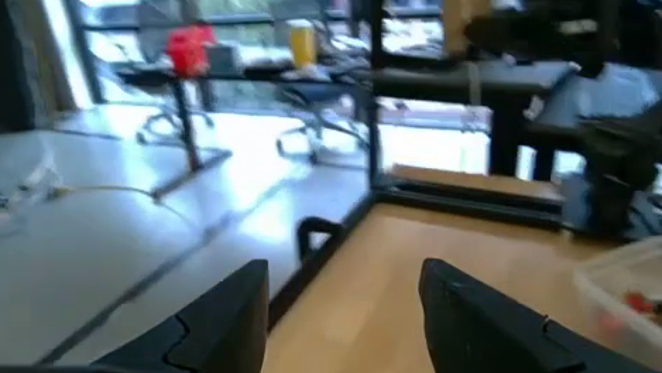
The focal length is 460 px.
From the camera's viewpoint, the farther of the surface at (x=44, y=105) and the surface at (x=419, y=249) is the surface at (x=44, y=105).
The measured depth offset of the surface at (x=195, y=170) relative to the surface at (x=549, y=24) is 250.1 cm.
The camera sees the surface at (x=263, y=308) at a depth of 9.0 cm.
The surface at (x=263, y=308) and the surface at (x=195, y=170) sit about 306.3 cm from each other.
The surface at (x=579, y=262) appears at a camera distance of 65.3 cm.
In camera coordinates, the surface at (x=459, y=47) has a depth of 116.9 cm.
